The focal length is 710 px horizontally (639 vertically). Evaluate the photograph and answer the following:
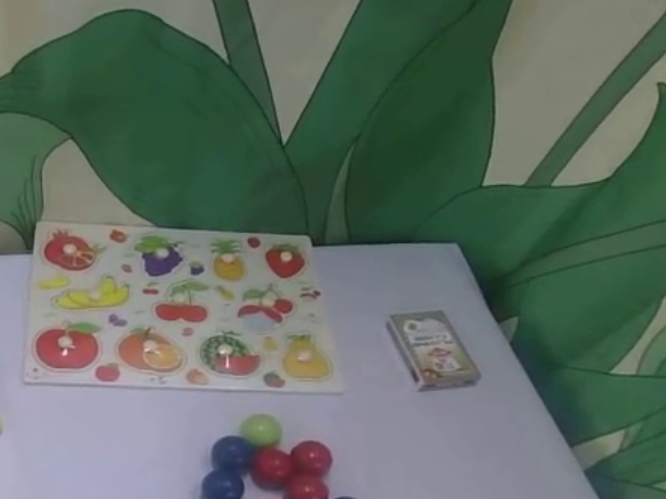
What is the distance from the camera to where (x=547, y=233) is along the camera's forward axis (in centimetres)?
80.6

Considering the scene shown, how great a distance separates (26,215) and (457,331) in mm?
450

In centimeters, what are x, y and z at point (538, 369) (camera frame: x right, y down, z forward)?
(20.3, 13.8, 79.4)

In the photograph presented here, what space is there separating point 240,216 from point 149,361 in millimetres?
221

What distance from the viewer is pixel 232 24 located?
1.970 ft

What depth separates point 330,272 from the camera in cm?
78.2

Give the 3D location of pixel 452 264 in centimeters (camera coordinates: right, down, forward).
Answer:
(12.5, 2.1, 85.2)

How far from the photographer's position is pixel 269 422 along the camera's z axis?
59.5cm

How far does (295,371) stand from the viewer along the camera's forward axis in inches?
26.30

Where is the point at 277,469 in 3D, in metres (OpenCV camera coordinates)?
(-0.040, 0.197, 0.567)

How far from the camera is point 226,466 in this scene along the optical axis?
1.828 ft

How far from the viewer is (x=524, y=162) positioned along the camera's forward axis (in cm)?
79.6

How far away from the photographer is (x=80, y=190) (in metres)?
0.727

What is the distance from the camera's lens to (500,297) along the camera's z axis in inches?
33.94
